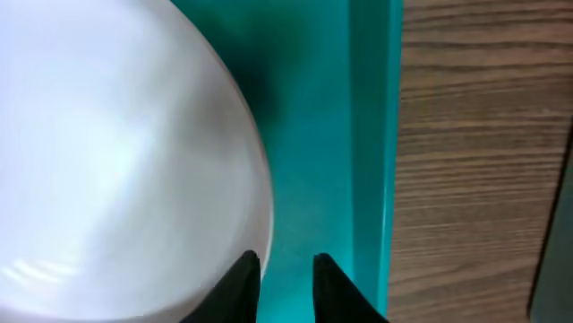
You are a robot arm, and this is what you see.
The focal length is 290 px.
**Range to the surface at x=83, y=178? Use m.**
0.132 m.

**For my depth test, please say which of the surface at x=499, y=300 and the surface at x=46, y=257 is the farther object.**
The surface at x=499, y=300.

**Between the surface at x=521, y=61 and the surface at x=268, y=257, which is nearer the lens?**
The surface at x=521, y=61.

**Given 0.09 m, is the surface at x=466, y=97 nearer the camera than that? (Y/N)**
N.

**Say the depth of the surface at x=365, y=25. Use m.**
0.116 m.

